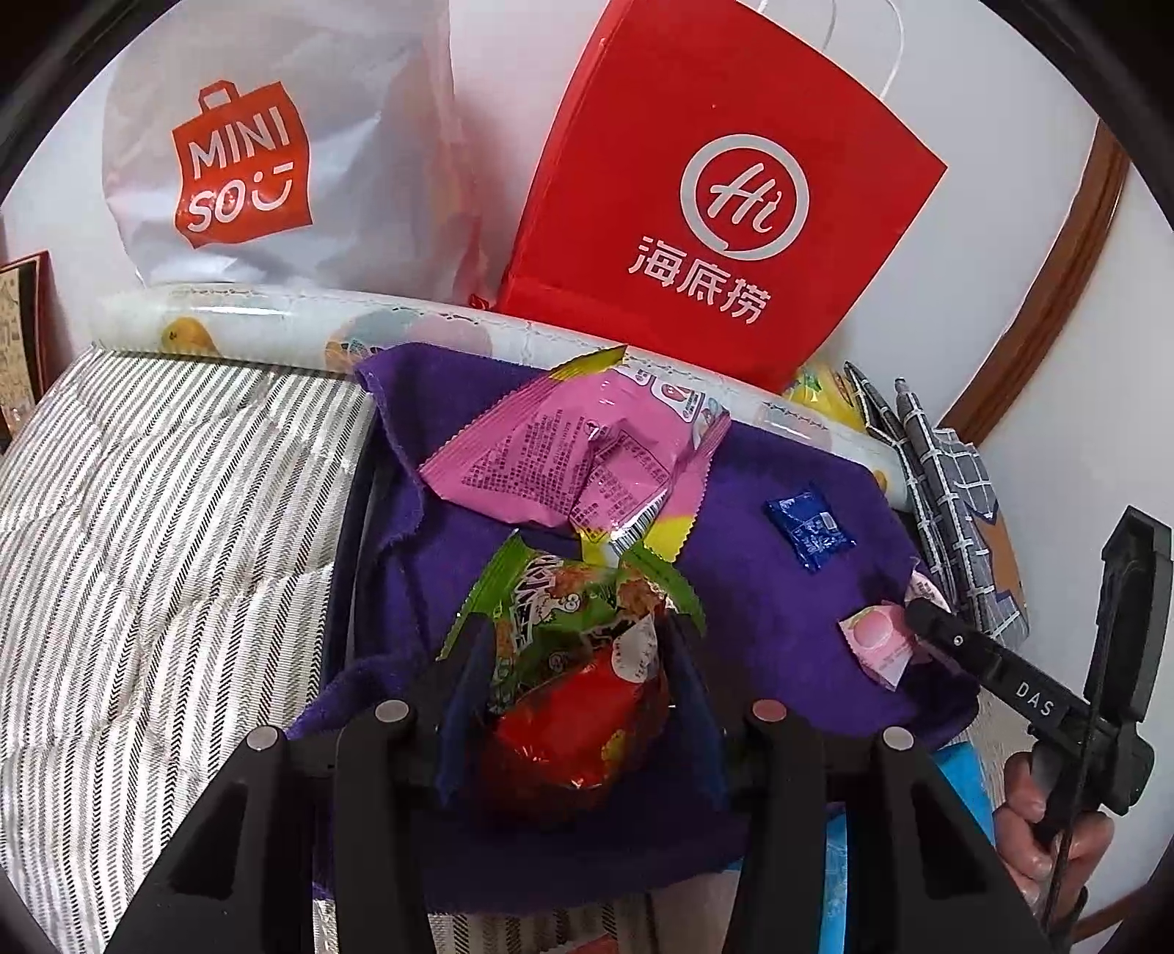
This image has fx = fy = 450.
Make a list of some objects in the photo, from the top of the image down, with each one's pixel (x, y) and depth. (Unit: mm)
1. rolled plastic mat: [330, 330]; 180 mm
2. yellow snack bag: [817, 387]; 345 mm
3. pink snack bag: [601, 445]; 158 mm
4. blue candy packet: [806, 519]; 250 mm
5. purple cloth: [423, 553]; 158 mm
6. green snack bag: [549, 613]; 118 mm

